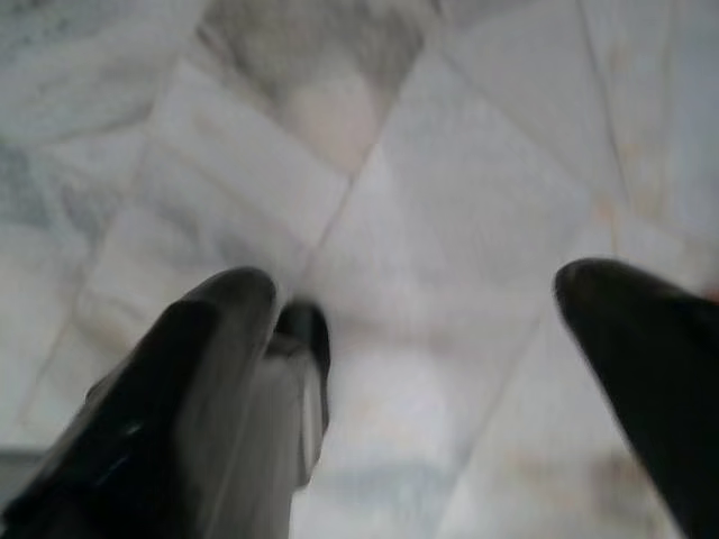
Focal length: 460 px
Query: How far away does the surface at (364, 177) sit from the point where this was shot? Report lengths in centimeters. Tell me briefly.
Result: Looks like 63.4 centimetres.
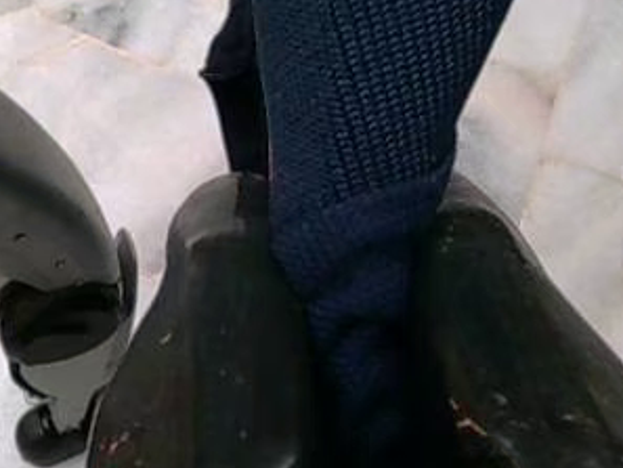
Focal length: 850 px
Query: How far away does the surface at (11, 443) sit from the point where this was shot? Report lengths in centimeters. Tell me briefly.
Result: Looks like 84.8 centimetres.
